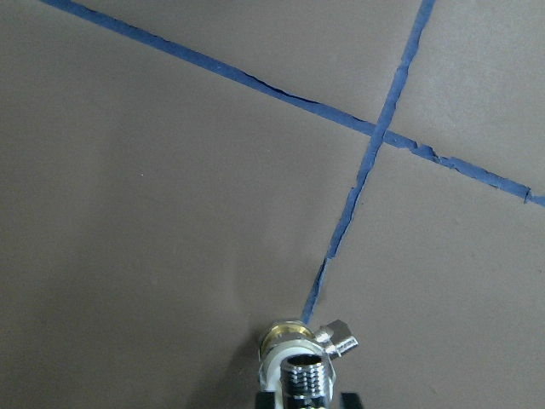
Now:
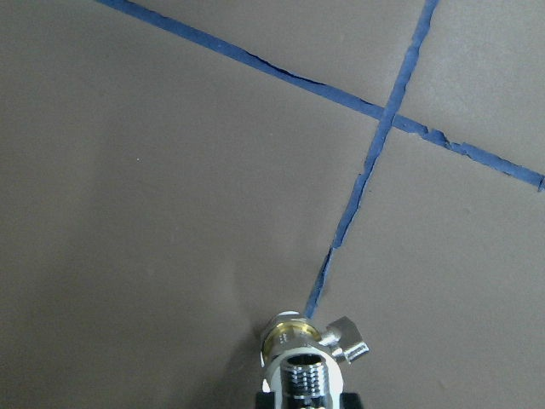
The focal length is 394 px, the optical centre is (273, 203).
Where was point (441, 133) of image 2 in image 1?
[430, 148]
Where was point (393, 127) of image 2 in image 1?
[384, 142]
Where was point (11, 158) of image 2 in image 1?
[23, 175]
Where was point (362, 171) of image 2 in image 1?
[354, 185]
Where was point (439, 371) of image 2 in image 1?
[430, 376]
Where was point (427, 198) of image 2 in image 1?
[417, 210]
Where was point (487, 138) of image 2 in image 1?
[474, 152]
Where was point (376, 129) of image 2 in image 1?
[368, 144]
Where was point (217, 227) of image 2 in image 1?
[217, 238]
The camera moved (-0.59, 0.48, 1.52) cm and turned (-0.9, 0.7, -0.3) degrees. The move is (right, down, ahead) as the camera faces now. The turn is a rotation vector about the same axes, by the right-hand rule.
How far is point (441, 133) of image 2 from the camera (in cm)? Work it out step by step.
Same point in image 1: (430, 148)
Lens distortion: small
With the camera's turn undone = (430, 148) rotated by (0.9, -0.7, 0.3) degrees = (425, 143)
Shift in x = 425 - 441 = -16 px
Pixels from centre = 425 - 273 = 152 px
Depth = (focal length * move right - pixels from centre * move ahead) / shift = (394 * (-0.59) - 152 * 1.52) / (-16) = (-232.46 - 231.04) / (-16) = -463.5 / (-16) = 29.0 cm
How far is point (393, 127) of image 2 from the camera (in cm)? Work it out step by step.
Same point in image 1: (384, 142)
Lens distortion: small
With the camera's turn undone = (384, 142) rotated by (0.9, -0.7, 0.3) degrees = (379, 136)
Shift in x = 379 - 393 = -14 px
Pixels from centre = 379 - 273 = 106 px
Depth = (focal length * move right - pixels from centre * move ahead) / shift = (394 * (-0.59) - 106 * 1.52) / (-14) = (-232.46 - 161.12) / (-14) = -393.58 / (-14) = 28.1 cm
